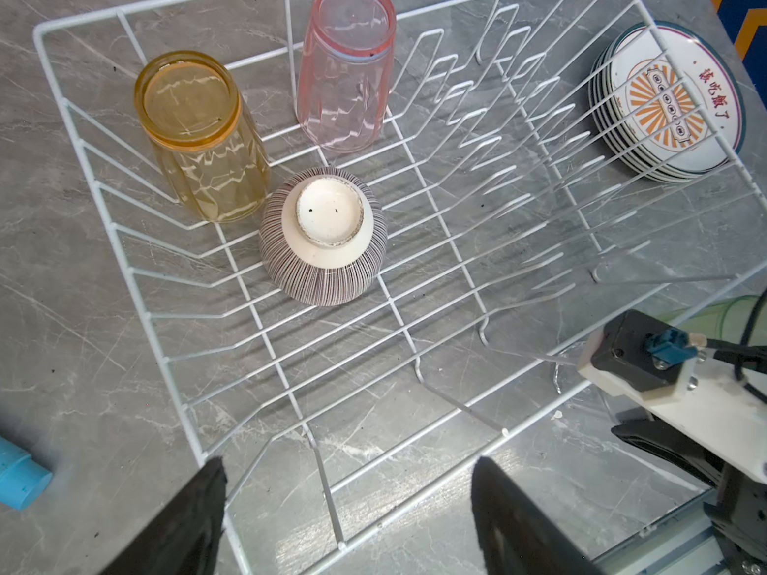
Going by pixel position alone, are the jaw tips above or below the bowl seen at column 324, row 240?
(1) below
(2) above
(1) below
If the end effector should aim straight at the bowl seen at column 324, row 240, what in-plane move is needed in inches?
0.6 inches to the left; 0.4 inches up
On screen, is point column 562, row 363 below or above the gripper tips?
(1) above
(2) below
(1) above
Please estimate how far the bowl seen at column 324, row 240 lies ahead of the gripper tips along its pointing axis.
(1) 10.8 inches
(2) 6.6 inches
(2) 6.6 inches
